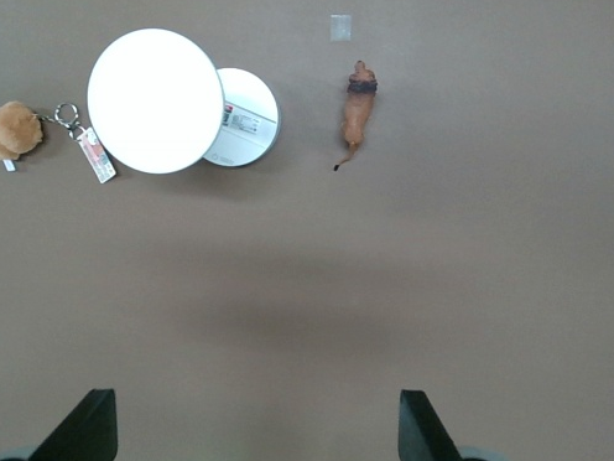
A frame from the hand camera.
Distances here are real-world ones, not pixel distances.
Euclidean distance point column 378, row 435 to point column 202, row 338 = 28.3 cm
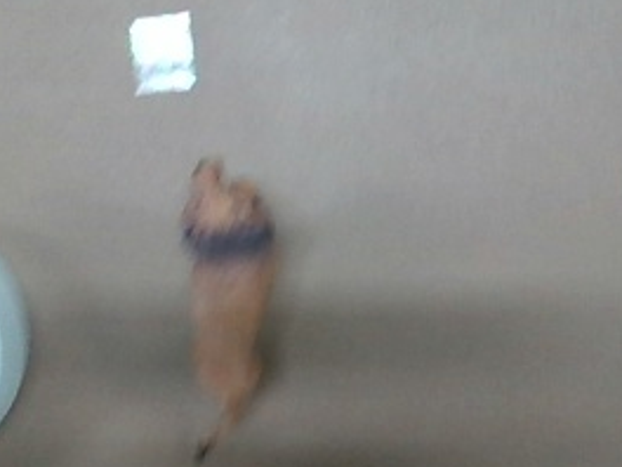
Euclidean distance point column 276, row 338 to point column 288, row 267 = 3.1 cm
